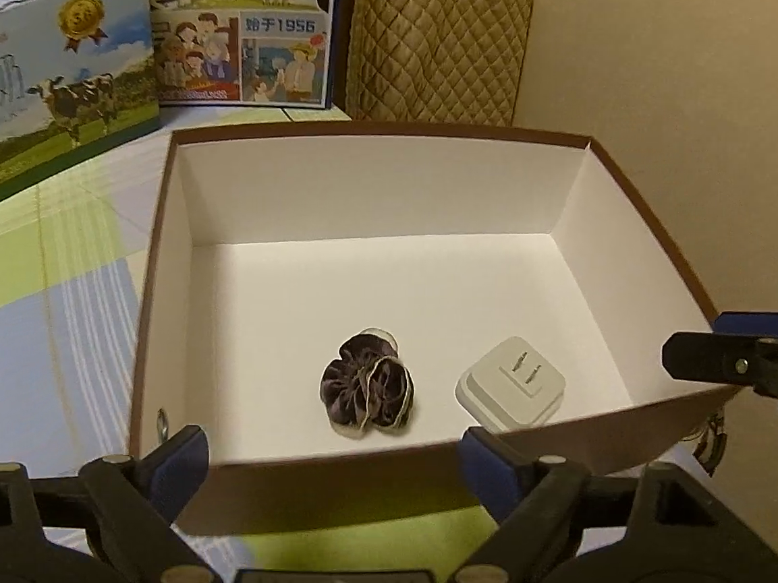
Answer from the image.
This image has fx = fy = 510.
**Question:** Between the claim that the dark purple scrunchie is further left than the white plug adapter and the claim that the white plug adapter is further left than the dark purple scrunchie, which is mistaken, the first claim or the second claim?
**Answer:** The second claim.

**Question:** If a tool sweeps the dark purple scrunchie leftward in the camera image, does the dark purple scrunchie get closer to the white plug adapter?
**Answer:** No.

